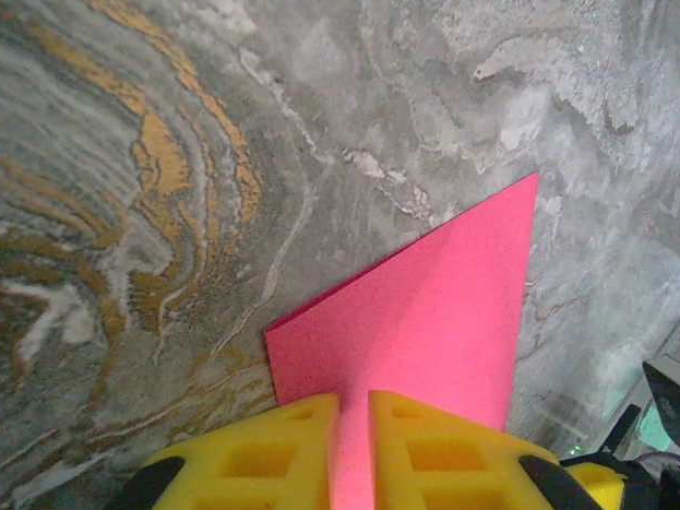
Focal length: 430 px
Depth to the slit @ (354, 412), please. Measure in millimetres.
97 mm.

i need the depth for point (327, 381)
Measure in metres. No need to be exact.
0.09 m.

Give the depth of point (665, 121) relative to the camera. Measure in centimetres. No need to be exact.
20 cm.

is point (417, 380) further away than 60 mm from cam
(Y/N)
Y.

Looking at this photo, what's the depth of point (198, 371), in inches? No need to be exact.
3 in.

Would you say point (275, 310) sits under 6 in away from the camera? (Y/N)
Y.

